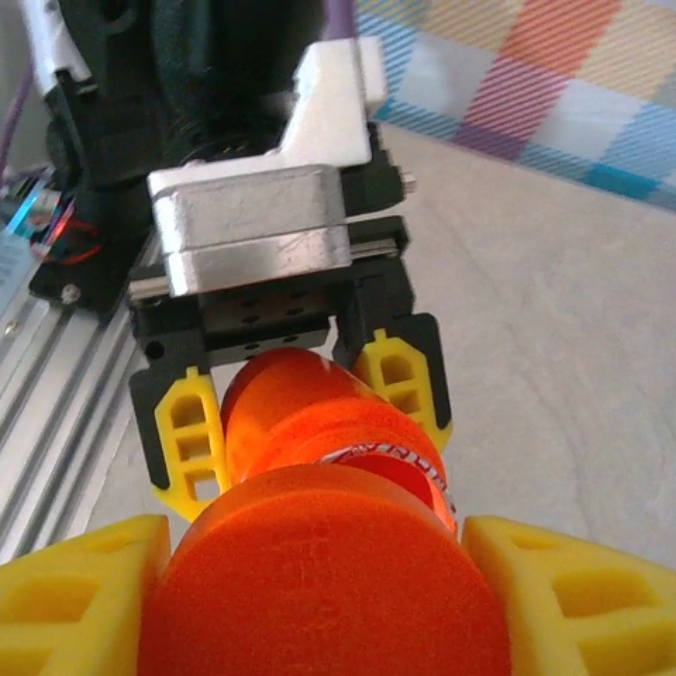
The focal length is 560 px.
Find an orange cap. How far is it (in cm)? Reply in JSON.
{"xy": [317, 569], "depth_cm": 6.9}
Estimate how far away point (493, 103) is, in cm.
64.6
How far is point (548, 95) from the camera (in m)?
0.623
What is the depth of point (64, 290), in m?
0.434
